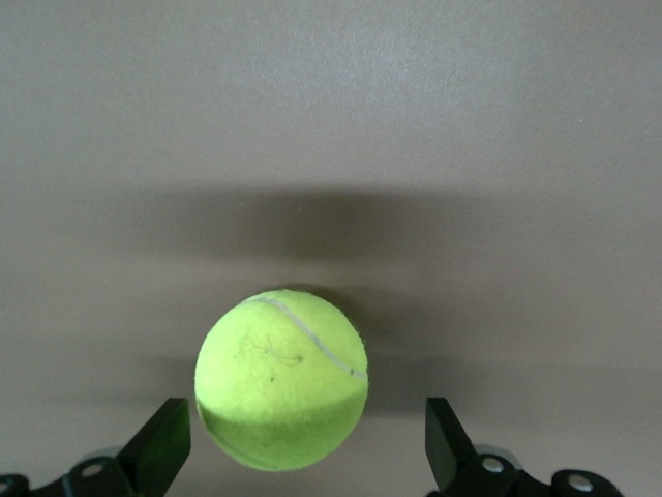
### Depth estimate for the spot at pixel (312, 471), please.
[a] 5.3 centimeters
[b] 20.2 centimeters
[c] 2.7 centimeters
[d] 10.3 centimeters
[b] 20.2 centimeters

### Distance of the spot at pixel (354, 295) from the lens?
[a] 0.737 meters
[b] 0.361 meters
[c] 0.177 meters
[c] 0.177 meters

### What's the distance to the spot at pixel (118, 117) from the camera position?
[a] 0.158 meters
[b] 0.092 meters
[a] 0.158 meters

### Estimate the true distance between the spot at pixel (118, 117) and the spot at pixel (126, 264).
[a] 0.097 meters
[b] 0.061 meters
[b] 0.061 meters

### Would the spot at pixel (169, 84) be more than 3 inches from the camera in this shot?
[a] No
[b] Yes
[b] Yes

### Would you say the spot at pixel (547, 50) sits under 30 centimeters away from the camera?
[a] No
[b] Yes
[b] Yes

